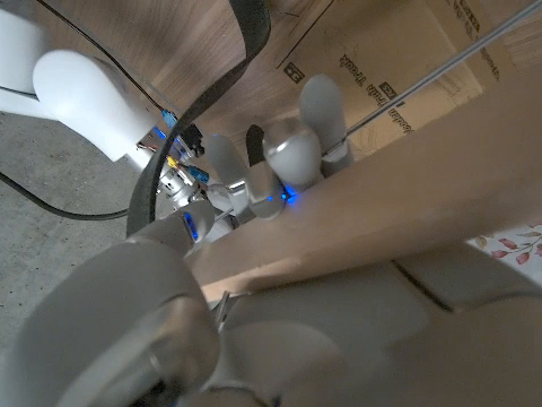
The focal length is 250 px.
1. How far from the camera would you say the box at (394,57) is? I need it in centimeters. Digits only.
22.0
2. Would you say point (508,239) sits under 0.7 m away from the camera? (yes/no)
Yes.
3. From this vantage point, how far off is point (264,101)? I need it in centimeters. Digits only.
44.2
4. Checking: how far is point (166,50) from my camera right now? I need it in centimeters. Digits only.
43.7
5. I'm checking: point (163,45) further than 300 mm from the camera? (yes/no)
Yes.
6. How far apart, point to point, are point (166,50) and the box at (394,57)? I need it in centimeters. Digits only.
37.9
